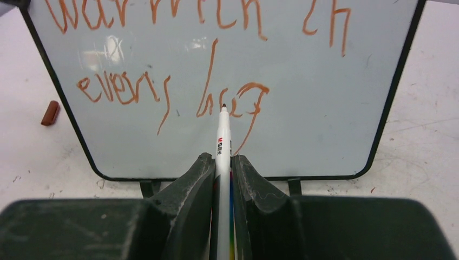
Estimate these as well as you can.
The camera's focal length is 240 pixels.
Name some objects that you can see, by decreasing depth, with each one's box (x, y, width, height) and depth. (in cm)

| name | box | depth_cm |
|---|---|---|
| brown crayon piece | [41, 100, 19, 26] | 33.3 |
| whiteboard with black frame | [23, 0, 402, 180] | 20.1 |

